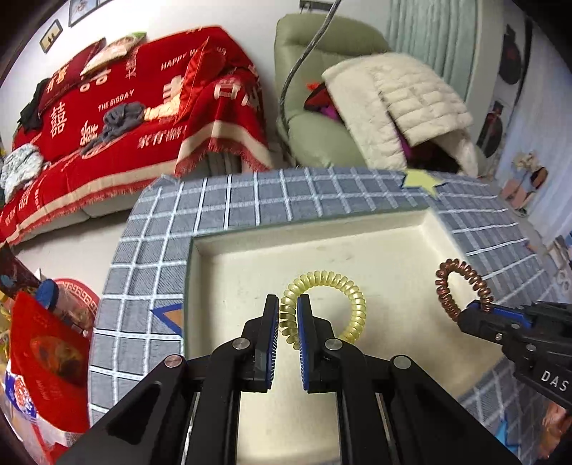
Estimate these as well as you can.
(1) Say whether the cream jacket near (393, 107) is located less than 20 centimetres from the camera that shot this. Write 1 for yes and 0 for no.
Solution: 0
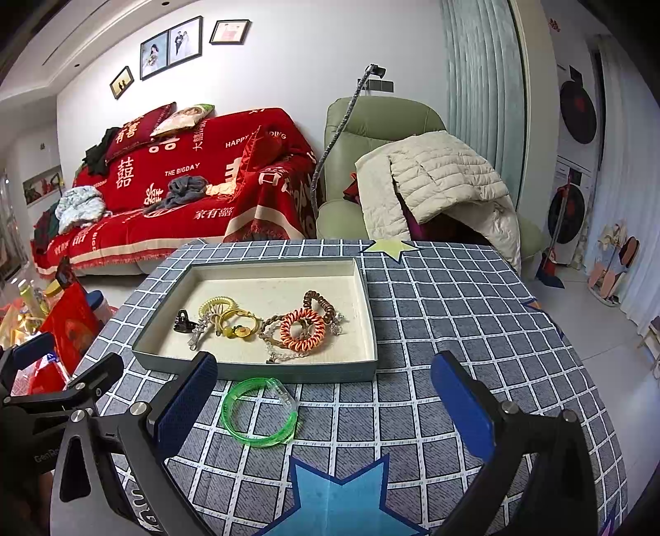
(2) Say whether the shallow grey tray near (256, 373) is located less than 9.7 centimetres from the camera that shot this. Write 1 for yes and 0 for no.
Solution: 0
